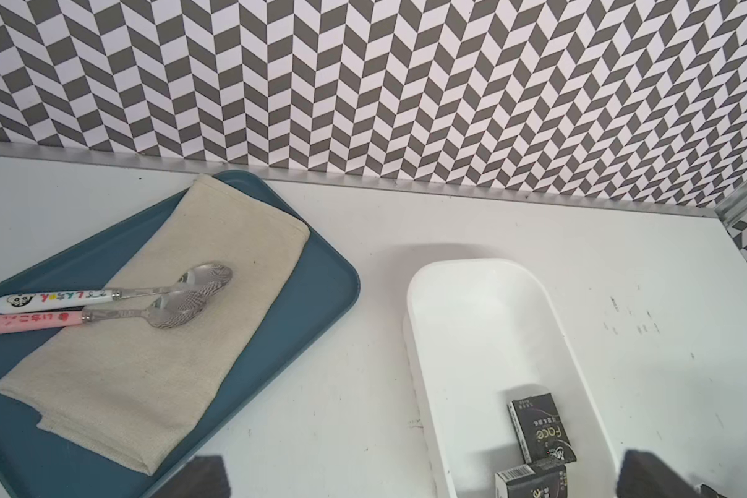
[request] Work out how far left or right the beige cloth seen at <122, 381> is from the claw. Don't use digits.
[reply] left twenty-three centimetres
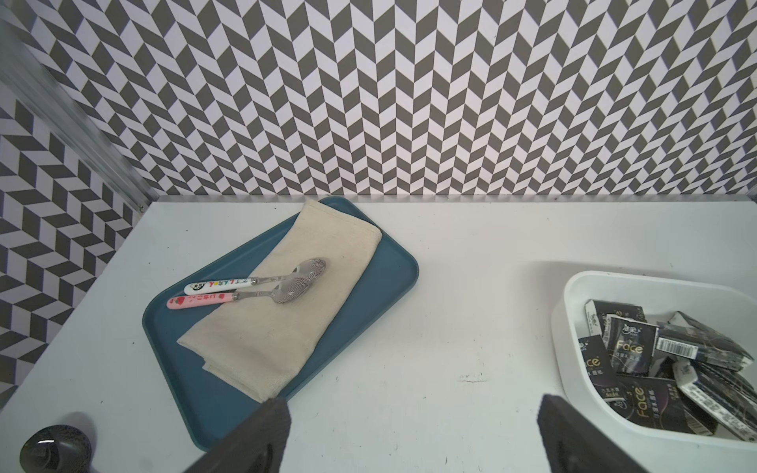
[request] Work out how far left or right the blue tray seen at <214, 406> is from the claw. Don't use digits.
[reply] left twenty centimetres
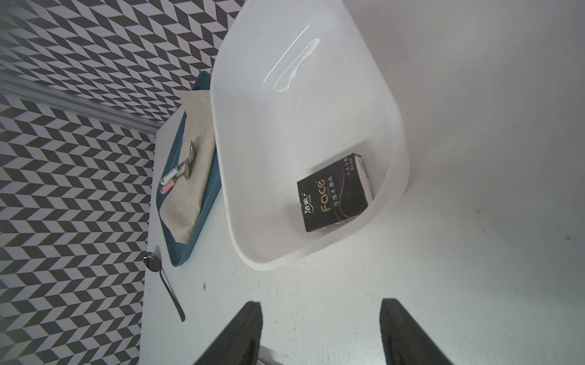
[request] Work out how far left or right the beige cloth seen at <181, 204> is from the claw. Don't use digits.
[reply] left twenty-three centimetres
